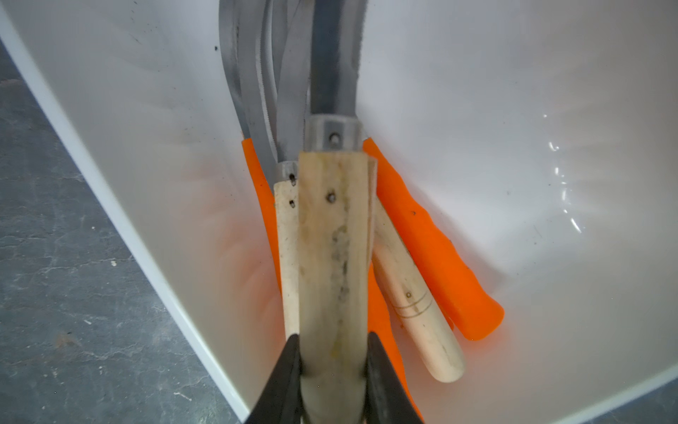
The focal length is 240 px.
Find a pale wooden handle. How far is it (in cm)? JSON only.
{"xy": [333, 183], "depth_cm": 6.2}
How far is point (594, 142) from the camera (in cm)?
14.1
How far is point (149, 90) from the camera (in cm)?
13.0
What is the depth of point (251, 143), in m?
0.15
